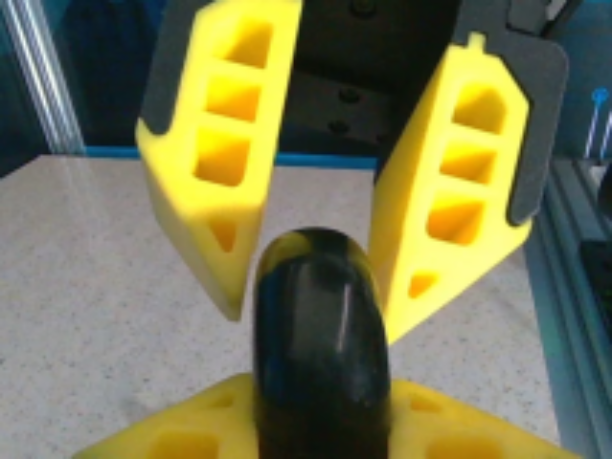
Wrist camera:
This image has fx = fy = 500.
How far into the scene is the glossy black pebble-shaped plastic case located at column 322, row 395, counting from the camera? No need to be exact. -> It's roughly 6 cm from the lens.
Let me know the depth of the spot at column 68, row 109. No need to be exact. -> Somewhere near 81 cm.
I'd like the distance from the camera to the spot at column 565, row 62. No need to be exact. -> The camera is 10 cm from the spot at column 565, row 62.
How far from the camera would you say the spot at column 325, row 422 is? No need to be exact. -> Around 6 cm.
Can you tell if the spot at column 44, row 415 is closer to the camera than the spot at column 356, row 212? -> Yep
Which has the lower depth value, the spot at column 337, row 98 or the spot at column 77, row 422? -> Going with the spot at column 337, row 98.
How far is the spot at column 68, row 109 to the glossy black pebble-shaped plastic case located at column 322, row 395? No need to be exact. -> 86 cm
